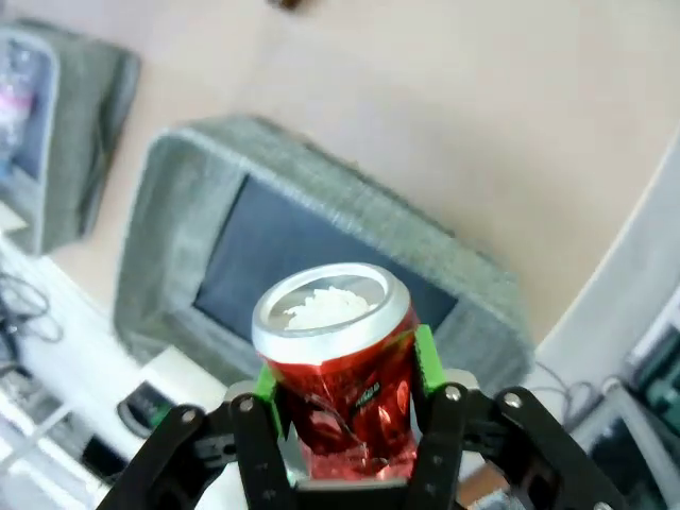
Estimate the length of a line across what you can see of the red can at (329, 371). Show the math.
True span ~ 4.5 cm
Endpoints: (273, 371), (411, 371)
Span in the image = 411 - 273 = 138 px
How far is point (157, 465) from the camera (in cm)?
7.9
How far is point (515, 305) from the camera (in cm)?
22.8
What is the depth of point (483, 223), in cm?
28.2
